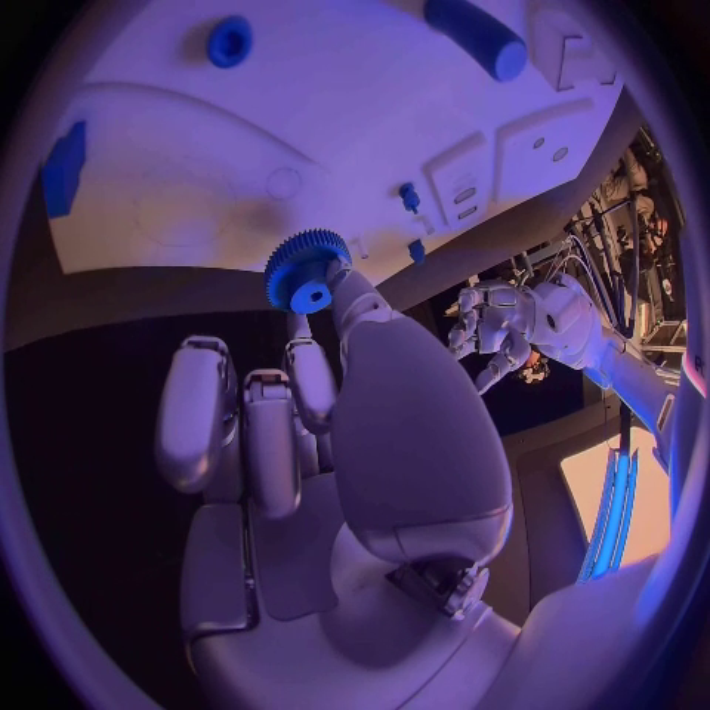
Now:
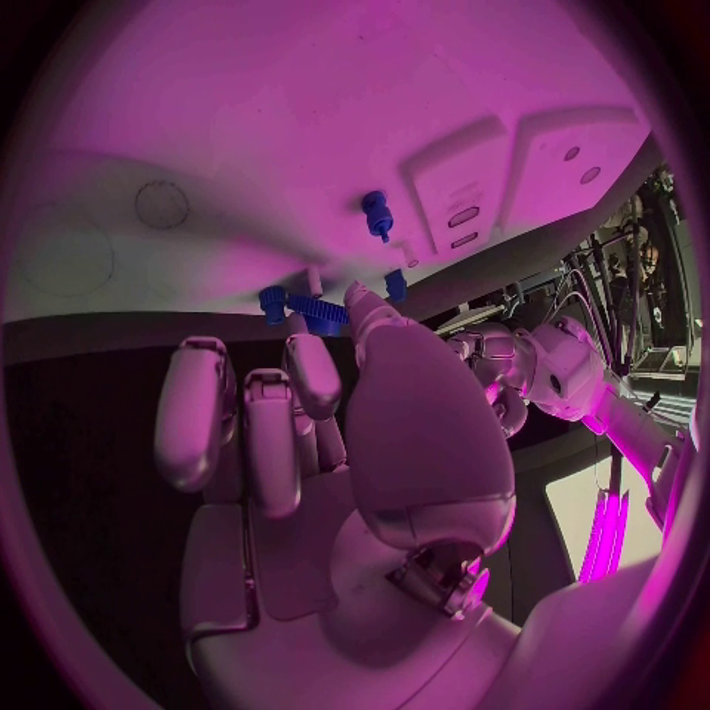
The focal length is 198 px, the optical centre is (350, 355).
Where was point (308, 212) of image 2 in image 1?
[366, 196]
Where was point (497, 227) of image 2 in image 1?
[493, 201]
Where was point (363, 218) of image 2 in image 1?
[400, 200]
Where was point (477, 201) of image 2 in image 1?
[473, 184]
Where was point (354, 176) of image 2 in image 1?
[396, 174]
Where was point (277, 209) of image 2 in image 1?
[349, 193]
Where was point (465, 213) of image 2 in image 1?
[465, 193]
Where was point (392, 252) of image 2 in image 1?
[415, 224]
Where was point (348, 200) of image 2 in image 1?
[390, 189]
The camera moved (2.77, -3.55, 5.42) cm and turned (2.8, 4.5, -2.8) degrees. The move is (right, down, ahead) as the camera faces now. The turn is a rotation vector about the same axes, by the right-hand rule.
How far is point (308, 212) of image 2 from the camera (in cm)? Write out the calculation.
Same point in image 1: (366, 196)
Lens distortion: too large to triangulate
Depth ~ 8.9 cm
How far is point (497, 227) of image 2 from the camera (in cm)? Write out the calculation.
Same point in image 1: (493, 201)
Lens distortion: too large to triangulate
Depth ~ 13.8 cm
